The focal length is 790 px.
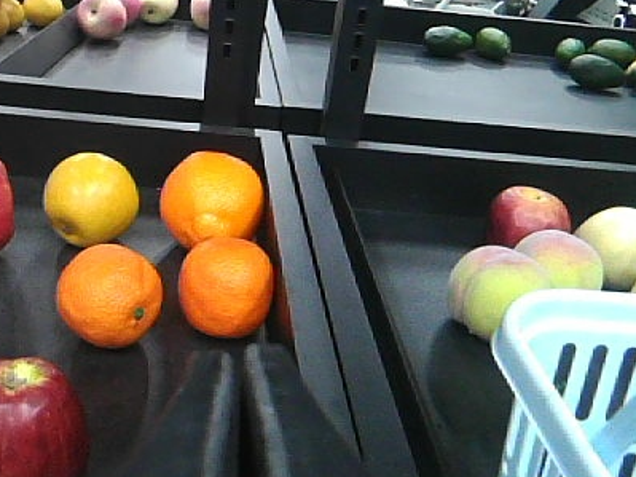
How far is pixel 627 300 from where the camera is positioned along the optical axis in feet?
1.393

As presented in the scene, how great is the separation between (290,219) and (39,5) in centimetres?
92.7

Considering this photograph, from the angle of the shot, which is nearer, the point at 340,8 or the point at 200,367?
the point at 200,367

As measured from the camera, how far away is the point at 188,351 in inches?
22.74

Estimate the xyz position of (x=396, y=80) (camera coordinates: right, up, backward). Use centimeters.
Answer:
(13.2, 26.8, -134.8)

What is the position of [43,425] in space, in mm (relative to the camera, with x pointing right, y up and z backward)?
(-138, -94, -392)

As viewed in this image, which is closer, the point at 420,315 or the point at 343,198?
the point at 420,315

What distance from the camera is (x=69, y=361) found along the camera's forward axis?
545mm

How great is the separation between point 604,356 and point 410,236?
1.317ft

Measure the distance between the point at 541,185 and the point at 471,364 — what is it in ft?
1.026

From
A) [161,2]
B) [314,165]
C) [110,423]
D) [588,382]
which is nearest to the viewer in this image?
[588,382]

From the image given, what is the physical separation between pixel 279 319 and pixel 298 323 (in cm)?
4.9

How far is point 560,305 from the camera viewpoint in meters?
0.415

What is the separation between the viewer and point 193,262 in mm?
581

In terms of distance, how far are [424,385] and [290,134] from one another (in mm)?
347

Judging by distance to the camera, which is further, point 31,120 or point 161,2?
point 161,2

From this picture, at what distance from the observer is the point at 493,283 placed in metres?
0.633

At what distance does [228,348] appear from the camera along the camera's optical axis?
0.588 metres

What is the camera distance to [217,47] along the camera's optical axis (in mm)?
806

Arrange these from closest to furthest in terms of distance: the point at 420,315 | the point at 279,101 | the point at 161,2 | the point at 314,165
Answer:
the point at 420,315 → the point at 314,165 → the point at 279,101 → the point at 161,2

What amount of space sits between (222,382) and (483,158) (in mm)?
781

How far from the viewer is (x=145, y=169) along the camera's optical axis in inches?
32.49

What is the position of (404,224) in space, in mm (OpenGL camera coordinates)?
(90, 15, -846)
